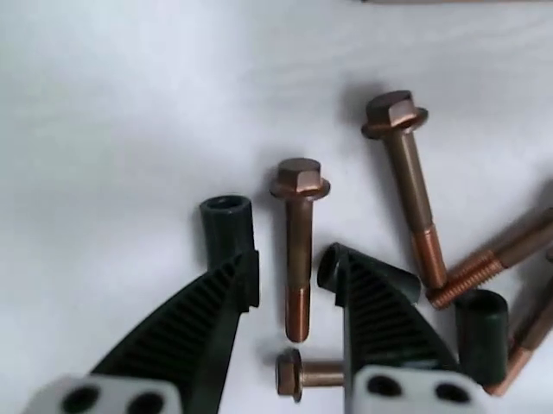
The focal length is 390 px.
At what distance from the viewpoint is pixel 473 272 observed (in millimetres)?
151

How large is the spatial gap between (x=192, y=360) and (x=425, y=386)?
49 mm

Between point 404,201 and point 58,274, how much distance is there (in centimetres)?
14.5

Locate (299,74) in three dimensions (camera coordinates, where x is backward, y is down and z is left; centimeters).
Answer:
(-14.0, -4.7, -0.8)

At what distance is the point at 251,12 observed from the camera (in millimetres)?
134

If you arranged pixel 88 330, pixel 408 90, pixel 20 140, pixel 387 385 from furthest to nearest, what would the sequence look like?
pixel 88 330, pixel 20 140, pixel 408 90, pixel 387 385

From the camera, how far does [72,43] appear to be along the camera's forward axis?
0.137m

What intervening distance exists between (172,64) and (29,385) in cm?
16.4

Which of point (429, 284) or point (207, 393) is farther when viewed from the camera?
point (429, 284)

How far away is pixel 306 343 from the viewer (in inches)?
6.89

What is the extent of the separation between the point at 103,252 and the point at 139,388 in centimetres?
10.1

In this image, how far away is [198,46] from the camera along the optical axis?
13.7 centimetres

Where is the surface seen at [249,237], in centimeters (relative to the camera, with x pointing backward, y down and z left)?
(-14.0, 1.1, 1.0)

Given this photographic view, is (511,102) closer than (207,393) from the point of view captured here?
No

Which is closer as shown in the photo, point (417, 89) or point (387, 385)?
point (387, 385)

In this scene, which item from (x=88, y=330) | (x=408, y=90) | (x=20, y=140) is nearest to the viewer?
(x=408, y=90)

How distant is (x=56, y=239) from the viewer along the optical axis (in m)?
0.161

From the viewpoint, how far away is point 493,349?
0.509 feet

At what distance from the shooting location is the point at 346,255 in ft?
0.420

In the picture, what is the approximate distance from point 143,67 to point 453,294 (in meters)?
0.144

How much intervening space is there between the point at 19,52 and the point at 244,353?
0.489 ft

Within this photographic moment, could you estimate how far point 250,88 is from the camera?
0.141 metres

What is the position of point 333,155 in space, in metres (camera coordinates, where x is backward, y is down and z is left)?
(-0.148, -0.019, -0.021)
